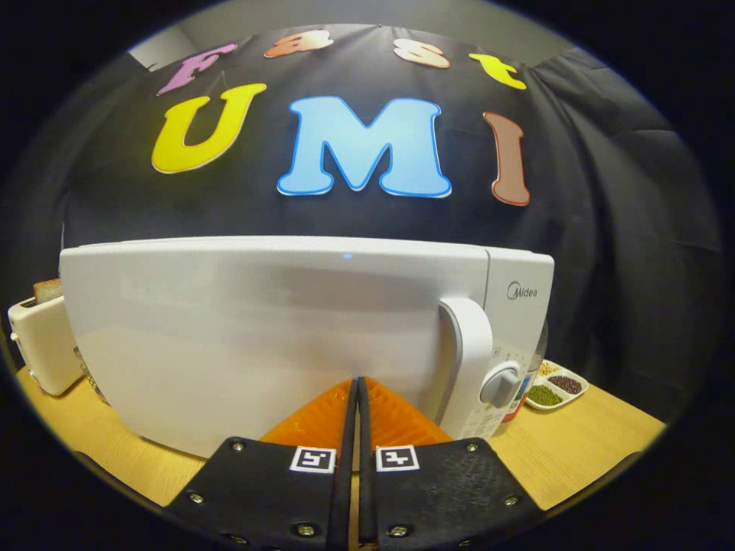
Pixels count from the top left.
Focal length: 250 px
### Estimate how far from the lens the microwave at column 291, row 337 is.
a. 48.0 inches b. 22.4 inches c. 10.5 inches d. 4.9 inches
d

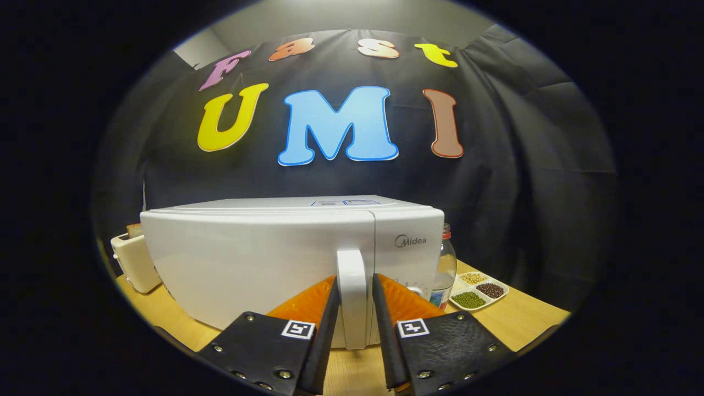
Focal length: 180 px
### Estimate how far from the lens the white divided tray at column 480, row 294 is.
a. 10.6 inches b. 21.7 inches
a

